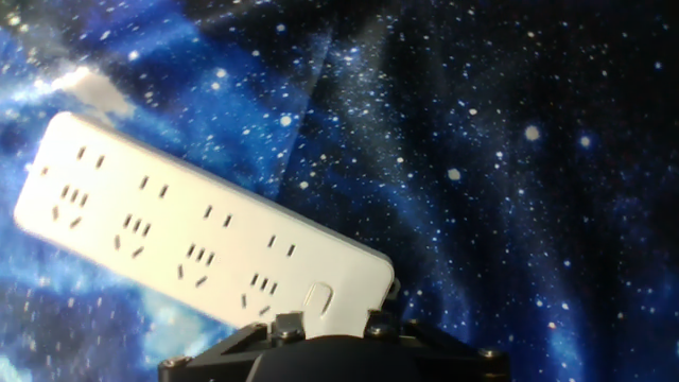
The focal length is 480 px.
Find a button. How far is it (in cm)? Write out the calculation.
Pixel: (319, 296)
Opposite edges: (312, 313), (325, 284)
Apparent size = sqrt((325 - 312)^2 + (313 - 284)^2) = 32 px
Physical size ≈ 1.9 cm
Depth = focal length * physical size / apparent size = 480 * 1.9 / 32 = 28.5 cm
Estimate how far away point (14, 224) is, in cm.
31.8
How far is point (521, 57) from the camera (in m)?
0.300
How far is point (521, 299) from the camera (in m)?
0.304
